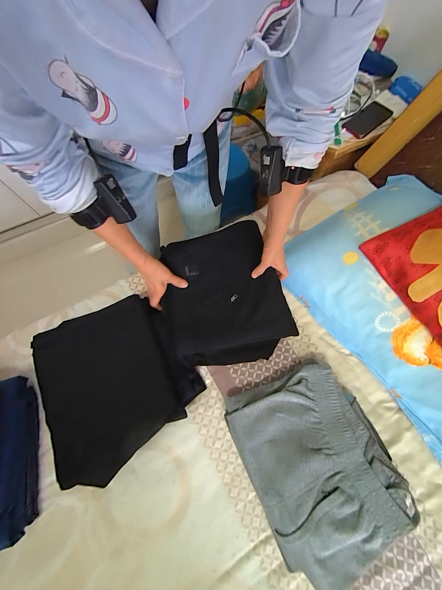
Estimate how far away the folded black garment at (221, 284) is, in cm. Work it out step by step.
Opposite edges: (208, 234), (249, 362)
Real size: about 31.7 cm
Size in the image = sqrt((249 - 208)^2 + (362 - 234)^2) = 134 px
Focal length: about 230 px
Depth = focal length * real size / size in the image = 230 * 31.7 / 134 = 54.4 cm
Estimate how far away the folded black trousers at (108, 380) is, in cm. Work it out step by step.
Opposite edges: (51, 444), (204, 384)
Real size: about 34.6 cm
Size in the image = sqrt((204 - 51)^2 + (444 - 384)^2) = 164 px
Depth = focal length * real size / size in the image = 230 * 34.6 / 164 = 48.5 cm
